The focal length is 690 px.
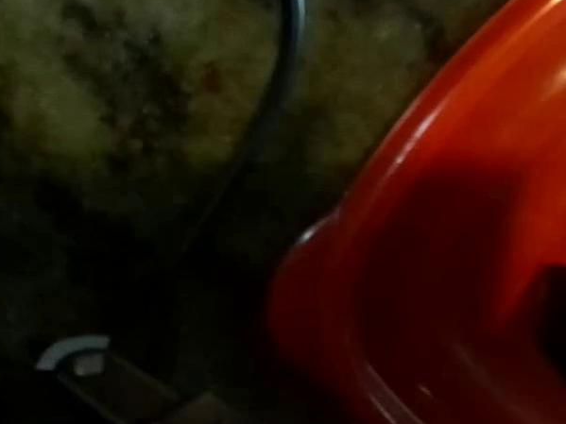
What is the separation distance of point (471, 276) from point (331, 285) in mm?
34

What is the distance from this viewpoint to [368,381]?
0.169m

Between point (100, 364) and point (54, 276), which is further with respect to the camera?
point (54, 276)

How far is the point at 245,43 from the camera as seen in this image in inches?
5.65

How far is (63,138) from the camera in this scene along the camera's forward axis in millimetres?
144

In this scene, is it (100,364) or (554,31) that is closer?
(100,364)

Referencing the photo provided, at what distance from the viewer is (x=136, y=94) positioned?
0.143 metres

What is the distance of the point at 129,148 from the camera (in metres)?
0.147

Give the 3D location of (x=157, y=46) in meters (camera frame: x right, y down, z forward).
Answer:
(-0.026, -0.034, 0.141)

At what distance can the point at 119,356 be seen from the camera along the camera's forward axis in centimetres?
11.4

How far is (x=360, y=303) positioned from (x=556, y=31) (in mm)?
71

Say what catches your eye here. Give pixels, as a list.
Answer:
- dark cable [275, 83]

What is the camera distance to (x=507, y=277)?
0.546 feet

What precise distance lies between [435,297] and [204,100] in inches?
2.80

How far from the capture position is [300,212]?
16.0 cm

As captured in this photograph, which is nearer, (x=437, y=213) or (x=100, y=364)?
(x=100, y=364)

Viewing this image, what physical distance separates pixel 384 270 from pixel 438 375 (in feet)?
0.108

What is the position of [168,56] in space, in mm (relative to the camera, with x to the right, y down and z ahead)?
(-24, -32, 142)
